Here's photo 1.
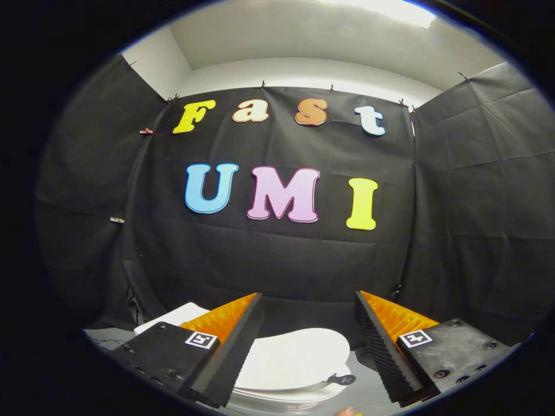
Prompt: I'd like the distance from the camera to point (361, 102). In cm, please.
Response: 99.5

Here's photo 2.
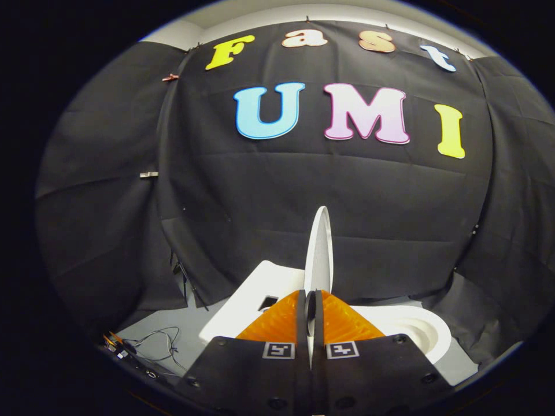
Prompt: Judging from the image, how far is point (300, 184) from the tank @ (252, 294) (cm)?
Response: 54.1

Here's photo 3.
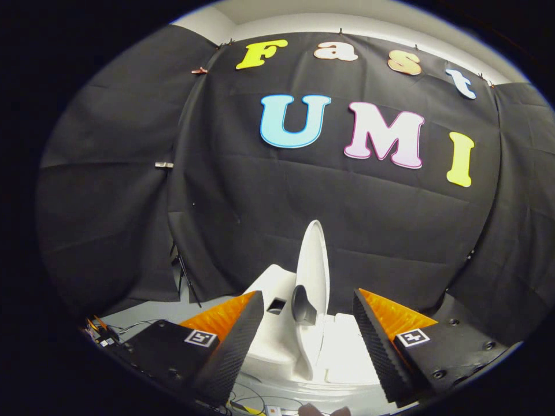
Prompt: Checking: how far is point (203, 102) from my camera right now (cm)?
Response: 86.8

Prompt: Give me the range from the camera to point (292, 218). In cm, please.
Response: 88.0

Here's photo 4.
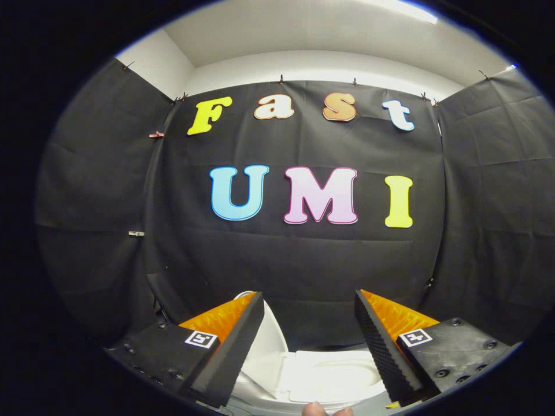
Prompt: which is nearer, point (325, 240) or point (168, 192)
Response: point (325, 240)

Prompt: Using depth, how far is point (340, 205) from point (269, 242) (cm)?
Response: 40.4

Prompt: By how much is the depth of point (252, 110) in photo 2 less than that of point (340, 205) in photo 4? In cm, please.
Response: 12.0

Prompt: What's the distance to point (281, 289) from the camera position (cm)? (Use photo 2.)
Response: 48.8

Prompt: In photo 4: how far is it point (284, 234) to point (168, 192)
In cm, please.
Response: 77.3

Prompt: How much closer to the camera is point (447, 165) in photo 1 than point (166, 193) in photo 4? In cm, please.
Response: 33.9

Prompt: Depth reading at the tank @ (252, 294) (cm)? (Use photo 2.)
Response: 46.6

